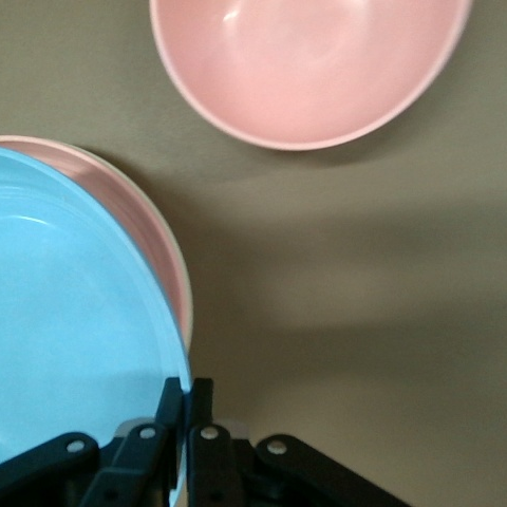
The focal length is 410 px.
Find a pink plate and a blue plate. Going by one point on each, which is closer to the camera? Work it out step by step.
Pink plate: pixel (286, 74), depth ≈ 22.3 cm
Blue plate: pixel (29, 330), depth ≈ 17.5 cm
Compare the depths: 17.5 < 22.3
Answer: blue plate
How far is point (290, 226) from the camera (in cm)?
24.5
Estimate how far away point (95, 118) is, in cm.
25.1
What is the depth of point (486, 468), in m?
0.250
